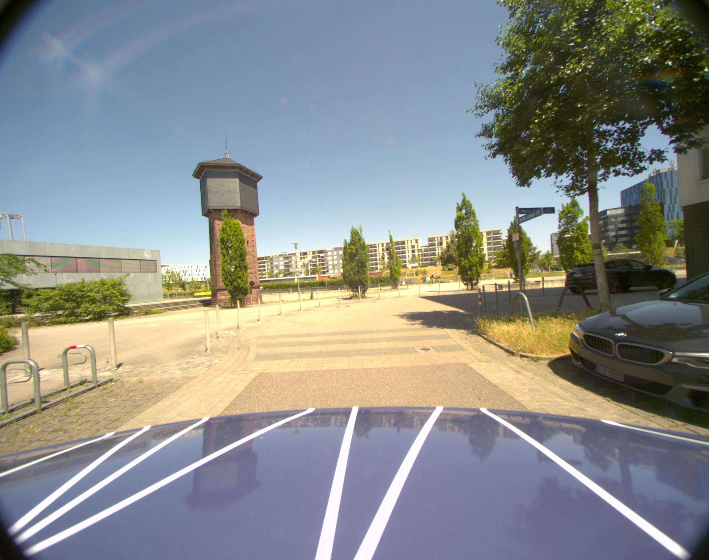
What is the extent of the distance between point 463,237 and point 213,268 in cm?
2949

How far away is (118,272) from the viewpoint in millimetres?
35564

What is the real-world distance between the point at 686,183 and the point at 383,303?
12132 mm

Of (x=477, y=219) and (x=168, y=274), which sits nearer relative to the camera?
(x=477, y=219)

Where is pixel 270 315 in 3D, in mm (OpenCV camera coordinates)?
(-4216, 1649, 12350)

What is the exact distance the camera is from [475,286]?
63.5 ft

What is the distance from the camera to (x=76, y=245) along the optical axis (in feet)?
104

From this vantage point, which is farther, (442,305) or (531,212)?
(442,305)

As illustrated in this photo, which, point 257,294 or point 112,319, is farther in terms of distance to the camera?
point 257,294

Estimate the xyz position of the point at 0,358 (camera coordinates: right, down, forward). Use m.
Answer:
(-9.93, 2.12, 6.95)

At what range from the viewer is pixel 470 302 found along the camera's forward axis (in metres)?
13.4

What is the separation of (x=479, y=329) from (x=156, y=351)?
8340 millimetres

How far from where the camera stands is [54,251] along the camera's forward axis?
98.9 feet

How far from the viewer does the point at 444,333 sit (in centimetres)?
704

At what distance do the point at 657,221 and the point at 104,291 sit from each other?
4041 centimetres

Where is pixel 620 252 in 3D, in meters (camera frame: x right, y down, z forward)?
(52.47, -6.00, 49.45)

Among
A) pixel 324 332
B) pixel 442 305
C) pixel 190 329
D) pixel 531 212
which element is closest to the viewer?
pixel 531 212

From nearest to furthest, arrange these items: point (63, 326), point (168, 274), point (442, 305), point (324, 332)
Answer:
point (324, 332)
point (442, 305)
point (63, 326)
point (168, 274)

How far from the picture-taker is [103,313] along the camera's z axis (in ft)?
50.5

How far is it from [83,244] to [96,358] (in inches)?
1564

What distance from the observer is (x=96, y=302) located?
48.6 ft

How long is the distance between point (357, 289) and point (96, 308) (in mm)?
15860

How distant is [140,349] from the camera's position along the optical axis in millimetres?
6910
